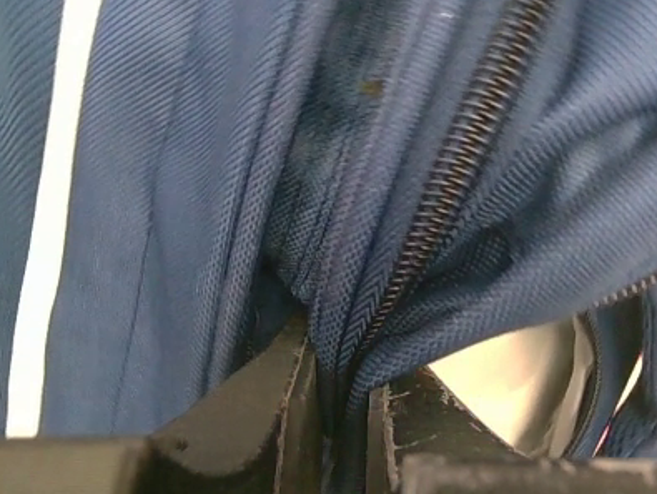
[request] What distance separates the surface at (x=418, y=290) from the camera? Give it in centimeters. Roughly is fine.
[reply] roughly 10 centimeters
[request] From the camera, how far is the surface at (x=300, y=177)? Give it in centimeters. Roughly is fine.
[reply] roughly 11 centimeters
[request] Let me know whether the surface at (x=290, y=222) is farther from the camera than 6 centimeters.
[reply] yes
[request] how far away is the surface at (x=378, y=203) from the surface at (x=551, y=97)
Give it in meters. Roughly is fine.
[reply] roughly 0.03 meters
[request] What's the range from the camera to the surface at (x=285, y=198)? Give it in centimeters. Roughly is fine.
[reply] roughly 11 centimeters
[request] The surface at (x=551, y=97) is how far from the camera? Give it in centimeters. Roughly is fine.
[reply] roughly 9 centimeters
